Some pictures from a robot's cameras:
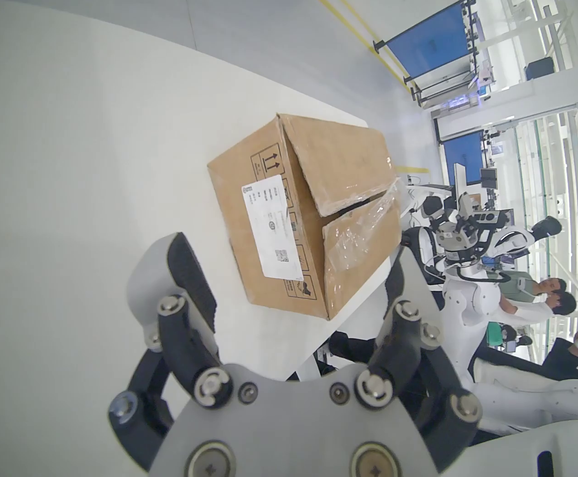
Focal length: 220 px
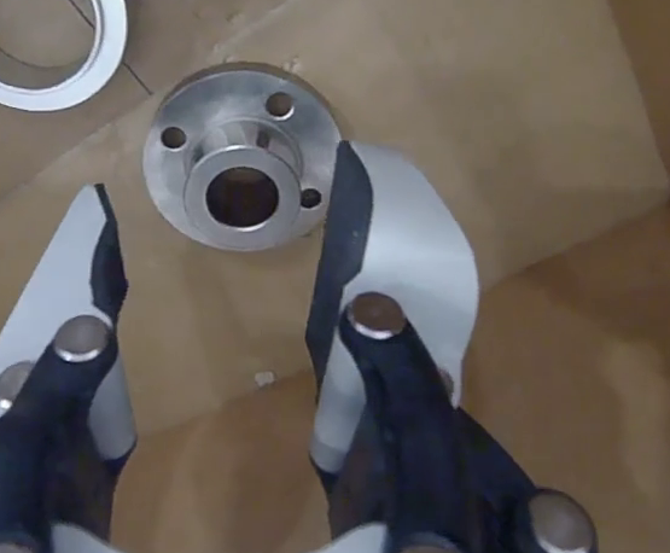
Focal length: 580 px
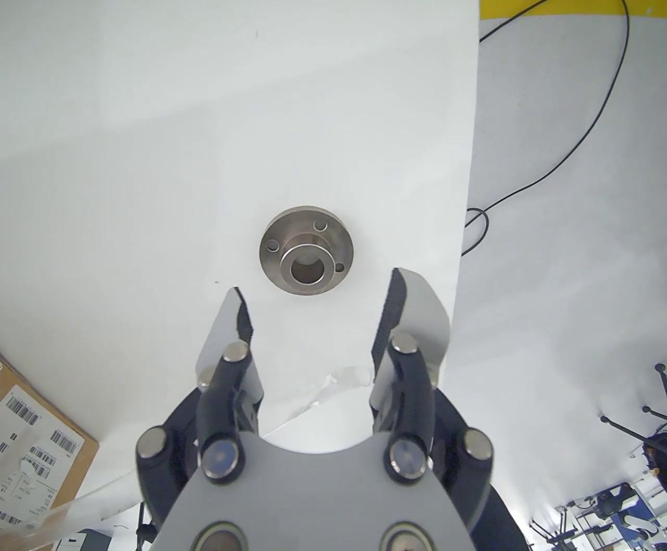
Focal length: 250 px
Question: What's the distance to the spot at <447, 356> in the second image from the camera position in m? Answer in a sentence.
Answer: Its depth is about 0.100 m.

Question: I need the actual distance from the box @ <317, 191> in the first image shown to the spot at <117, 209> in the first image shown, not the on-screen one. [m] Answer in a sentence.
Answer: They're about 0.233 m apart.

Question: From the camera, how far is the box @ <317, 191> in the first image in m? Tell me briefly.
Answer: About 0.233 m.

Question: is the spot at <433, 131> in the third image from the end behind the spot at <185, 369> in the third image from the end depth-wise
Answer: Yes.

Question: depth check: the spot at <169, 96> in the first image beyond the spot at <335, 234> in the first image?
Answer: Yes.

